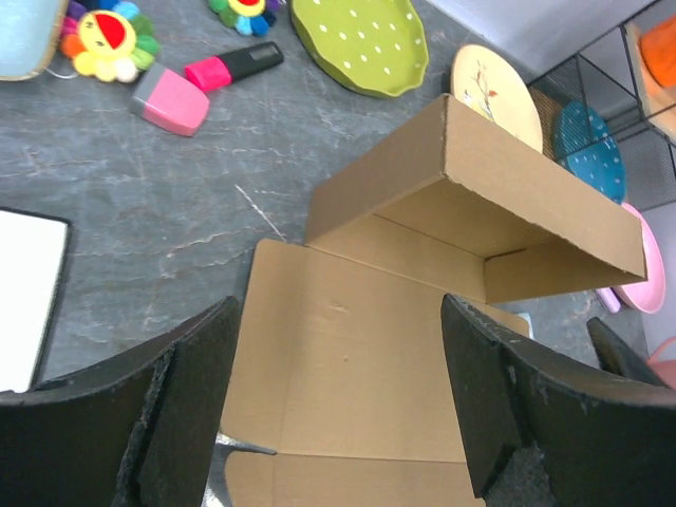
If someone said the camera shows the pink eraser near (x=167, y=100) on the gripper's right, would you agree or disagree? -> disagree
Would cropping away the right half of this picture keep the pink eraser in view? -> yes
